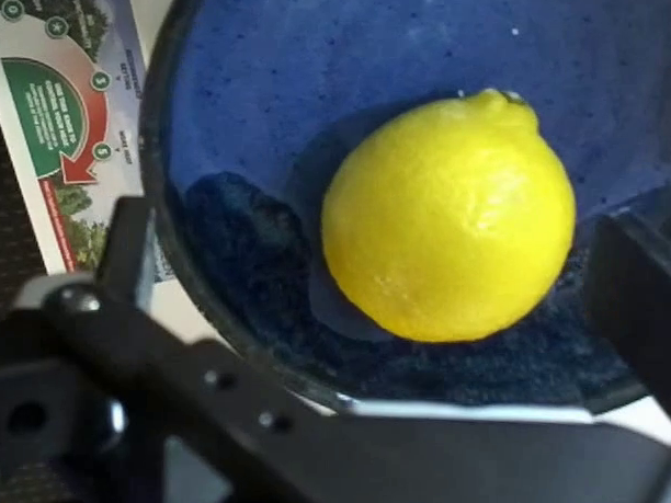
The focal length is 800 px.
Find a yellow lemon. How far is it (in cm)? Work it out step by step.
Location: (452, 219)
Edges: (337, 285), (561, 163)
Size in pixels = √((561 − 337)² + (285 − 163)²) = 255 px
True size ≈ 7.7 cm
Depth = focal length × true size ÷ size in pixels = 800 × 7.7 ÷ 255 = 24.2 cm
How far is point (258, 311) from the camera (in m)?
0.242
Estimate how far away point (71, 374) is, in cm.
10.9
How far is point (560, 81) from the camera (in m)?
0.257
